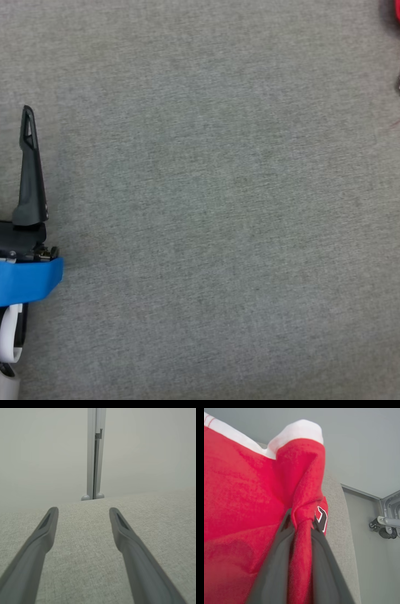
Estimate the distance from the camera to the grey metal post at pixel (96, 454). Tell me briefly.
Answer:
Somewhere near 0.527 m.
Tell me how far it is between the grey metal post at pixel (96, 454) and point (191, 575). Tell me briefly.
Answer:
Looks like 0.486 m.
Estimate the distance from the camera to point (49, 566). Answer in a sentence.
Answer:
It's about 0.144 m away.
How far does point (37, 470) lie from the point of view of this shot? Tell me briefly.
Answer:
Estimated at 0.467 m.
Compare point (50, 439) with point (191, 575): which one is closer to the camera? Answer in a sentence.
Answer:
Point (191, 575) is the nearer one.
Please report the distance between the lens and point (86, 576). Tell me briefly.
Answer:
0.135 m, roughly.
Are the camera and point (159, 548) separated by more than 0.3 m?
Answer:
no
